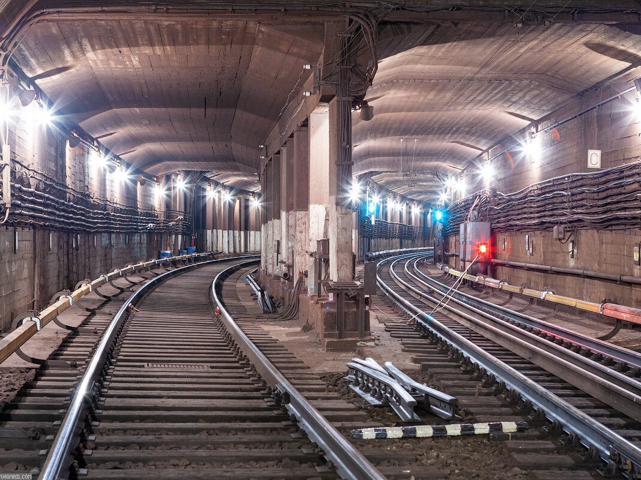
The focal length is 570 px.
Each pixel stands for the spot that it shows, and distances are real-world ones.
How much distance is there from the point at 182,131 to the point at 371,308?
9283mm

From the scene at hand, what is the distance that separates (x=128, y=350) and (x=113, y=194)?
14145 mm

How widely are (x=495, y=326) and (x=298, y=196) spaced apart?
5462 mm

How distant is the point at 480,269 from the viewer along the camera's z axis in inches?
787

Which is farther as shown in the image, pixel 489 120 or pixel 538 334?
pixel 489 120

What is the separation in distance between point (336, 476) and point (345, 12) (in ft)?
24.8

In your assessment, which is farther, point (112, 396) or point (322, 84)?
point (322, 84)

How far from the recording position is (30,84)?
12313 millimetres

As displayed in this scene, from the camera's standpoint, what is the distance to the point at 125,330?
10657 millimetres

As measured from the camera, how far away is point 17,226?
1135cm

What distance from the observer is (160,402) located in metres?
5.92

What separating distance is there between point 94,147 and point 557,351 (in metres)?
15.7

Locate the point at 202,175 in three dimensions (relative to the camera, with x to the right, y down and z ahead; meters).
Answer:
(-7.00, -3.84, 34.01)

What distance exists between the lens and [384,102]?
51.3 ft

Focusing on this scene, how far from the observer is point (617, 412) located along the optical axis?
5.81 m

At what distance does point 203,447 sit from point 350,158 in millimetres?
6234

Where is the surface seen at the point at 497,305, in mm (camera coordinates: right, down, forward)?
(4334, 1608, 13778)

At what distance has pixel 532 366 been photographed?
26.1 ft

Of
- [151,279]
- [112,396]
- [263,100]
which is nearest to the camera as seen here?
[112,396]

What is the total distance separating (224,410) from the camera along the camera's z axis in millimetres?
5755

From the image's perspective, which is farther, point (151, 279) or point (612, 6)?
point (151, 279)

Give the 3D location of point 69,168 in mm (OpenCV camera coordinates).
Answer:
(-6994, -1985, 16032)

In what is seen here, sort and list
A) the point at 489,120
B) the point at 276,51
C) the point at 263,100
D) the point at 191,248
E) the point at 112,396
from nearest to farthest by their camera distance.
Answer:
1. the point at 112,396
2. the point at 276,51
3. the point at 263,100
4. the point at 489,120
5. the point at 191,248
